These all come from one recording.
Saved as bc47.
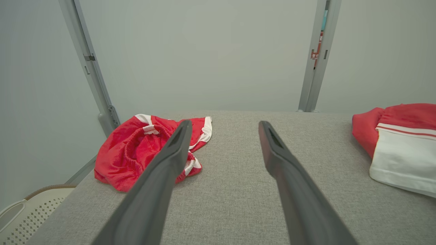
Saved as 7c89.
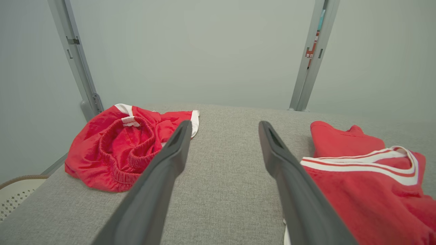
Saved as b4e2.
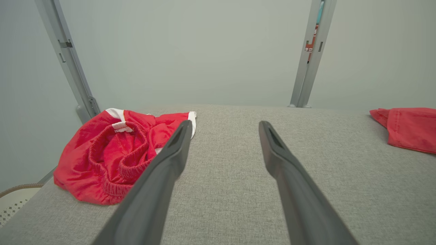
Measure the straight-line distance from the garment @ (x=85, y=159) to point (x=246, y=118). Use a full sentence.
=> The 3D distance between the garment @ (x=85, y=159) and point (x=246, y=118) comes to 11.6 inches.
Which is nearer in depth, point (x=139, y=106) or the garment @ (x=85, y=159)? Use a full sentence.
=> Between the garment @ (x=85, y=159) and point (x=139, y=106), the nearer to the camera turns out to be the garment @ (x=85, y=159).
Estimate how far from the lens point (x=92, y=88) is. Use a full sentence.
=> The range from the camera to point (x=92, y=88) is 30.9 inches.
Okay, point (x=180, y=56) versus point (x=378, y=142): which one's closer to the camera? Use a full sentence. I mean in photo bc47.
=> Out of point (x=180, y=56) and point (x=378, y=142), closest to the camera is point (x=378, y=142).
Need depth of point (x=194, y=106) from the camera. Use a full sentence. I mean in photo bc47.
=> Point (x=194, y=106) sits 32.2 inches from the camera.
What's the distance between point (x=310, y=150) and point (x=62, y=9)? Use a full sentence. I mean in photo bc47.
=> The direct distance between point (x=310, y=150) and point (x=62, y=9) works out to 35.6 inches.
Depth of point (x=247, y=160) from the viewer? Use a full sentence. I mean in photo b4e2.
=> Point (x=247, y=160) appears at a camera distance of 10.1 inches.
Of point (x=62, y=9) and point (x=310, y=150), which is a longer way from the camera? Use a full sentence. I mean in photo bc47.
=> Checking point (x=62, y=9) against point (x=310, y=150), the farther from the camera turns out to be point (x=62, y=9).
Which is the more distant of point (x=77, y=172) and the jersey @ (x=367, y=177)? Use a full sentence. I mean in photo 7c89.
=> Of the two, point (x=77, y=172) and the jersey @ (x=367, y=177), the farther is point (x=77, y=172).
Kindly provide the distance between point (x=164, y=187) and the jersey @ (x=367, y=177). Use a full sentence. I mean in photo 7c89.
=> The real-world distance between point (x=164, y=187) and the jersey @ (x=367, y=177) is approximately 7.1 inches.
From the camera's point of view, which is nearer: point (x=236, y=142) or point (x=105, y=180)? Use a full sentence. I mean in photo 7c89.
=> Comparing point (x=236, y=142) and point (x=105, y=180), the smaller distance from the camera belongs to point (x=105, y=180).
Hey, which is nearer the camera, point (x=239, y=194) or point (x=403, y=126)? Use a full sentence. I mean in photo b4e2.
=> Of point (x=239, y=194) and point (x=403, y=126), the shallower in depth is point (x=239, y=194).
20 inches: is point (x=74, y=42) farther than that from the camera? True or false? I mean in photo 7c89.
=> true
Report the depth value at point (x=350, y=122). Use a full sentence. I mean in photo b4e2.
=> The photo places point (x=350, y=122) at a depth of 14.0 inches.
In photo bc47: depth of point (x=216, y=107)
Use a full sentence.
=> The estimated depth of point (x=216, y=107) from the camera is 31.7 inches.
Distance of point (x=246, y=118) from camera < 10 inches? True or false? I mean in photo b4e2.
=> false
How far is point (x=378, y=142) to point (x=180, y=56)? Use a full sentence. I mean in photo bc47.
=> The vector from point (x=378, y=142) to point (x=180, y=56) has a length of 27.3 inches.
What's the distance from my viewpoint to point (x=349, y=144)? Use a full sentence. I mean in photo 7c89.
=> From where the picture was taken, point (x=349, y=144) is about 10.2 inches away.
